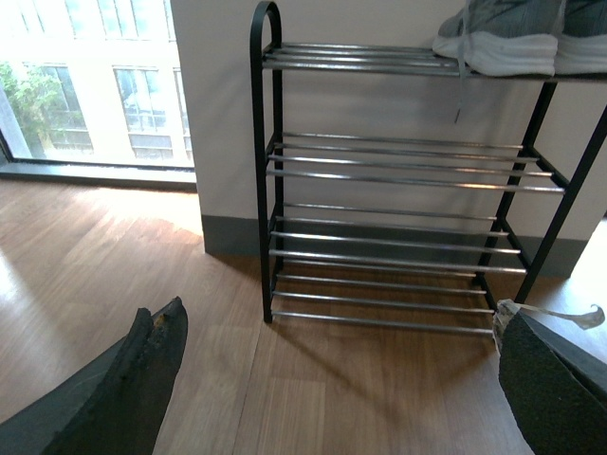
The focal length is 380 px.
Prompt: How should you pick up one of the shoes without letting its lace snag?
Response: Grip the shoe firmly by its body and lift it clear slowly, keeping the dangling lace away from the metal bars.

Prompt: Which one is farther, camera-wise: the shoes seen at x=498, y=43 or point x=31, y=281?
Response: Point x=31, y=281

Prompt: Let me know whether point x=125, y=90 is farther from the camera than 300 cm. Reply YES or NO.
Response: NO

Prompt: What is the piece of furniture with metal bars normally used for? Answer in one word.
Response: Storage

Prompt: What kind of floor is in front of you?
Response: It is a brown floor that looks like wood.

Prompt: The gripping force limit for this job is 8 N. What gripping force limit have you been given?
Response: The gripping force limit is 8 N.

